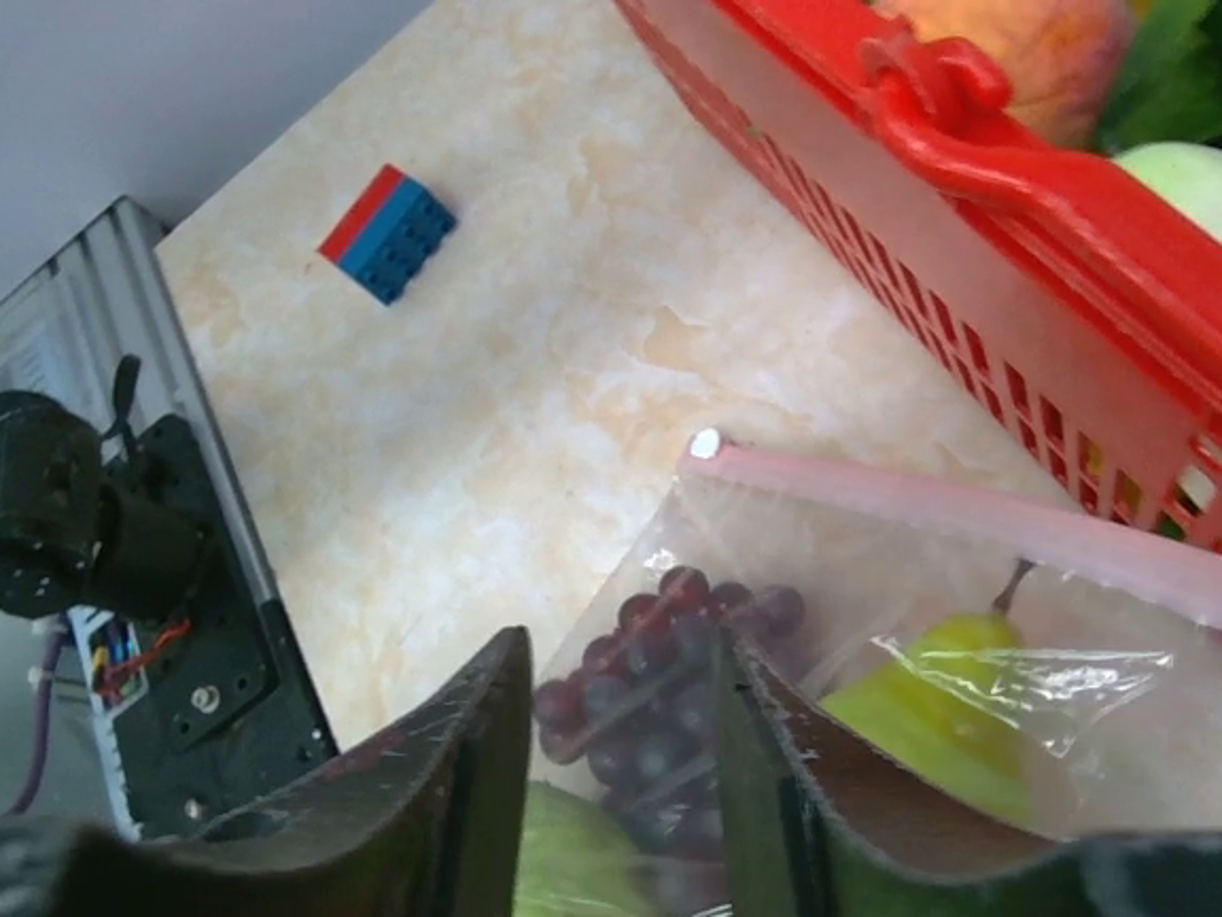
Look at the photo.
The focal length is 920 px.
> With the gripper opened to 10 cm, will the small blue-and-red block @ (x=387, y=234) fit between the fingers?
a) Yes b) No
a
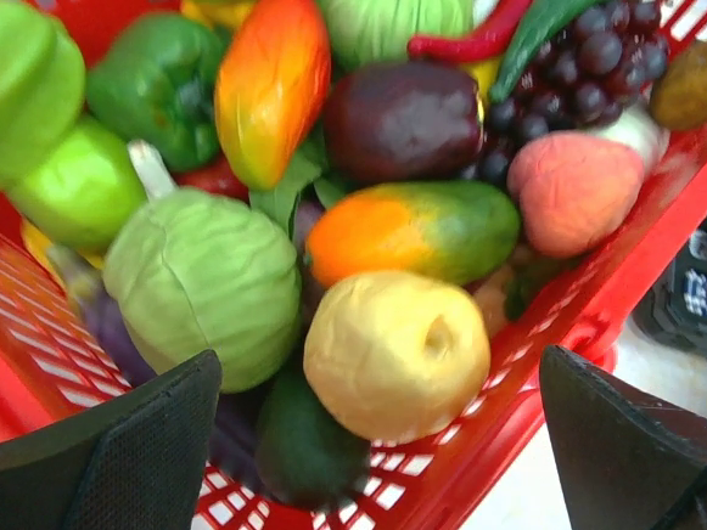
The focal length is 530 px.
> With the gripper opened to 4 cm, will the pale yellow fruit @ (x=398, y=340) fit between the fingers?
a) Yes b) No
b
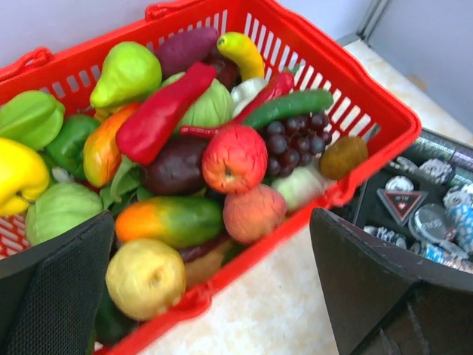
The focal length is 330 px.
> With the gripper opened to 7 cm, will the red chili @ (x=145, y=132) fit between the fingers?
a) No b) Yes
b
